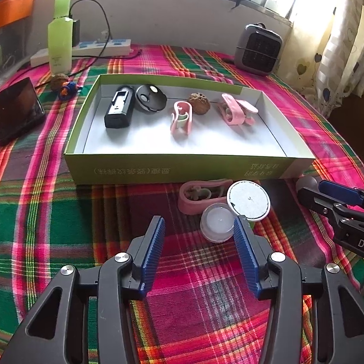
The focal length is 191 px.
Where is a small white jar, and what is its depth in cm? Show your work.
Position in the image: (219, 221)
Edge pixels: (214, 242), (220, 202)
Size in pixels = √((220 - 214)² + (242 - 202)²) = 40 px
Physical size ≈ 2.9 cm
Distance = focal length × physical size / size in pixels = 191 × 2.9 / 40 = 13.8 cm
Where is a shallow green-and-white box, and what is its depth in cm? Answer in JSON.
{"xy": [168, 172], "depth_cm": 14.8}
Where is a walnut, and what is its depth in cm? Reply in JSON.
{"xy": [199, 102], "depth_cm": 22.2}
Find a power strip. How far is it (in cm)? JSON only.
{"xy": [87, 51], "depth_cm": 30.2}
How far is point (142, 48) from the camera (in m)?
0.41
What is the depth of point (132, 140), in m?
0.18
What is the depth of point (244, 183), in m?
0.14
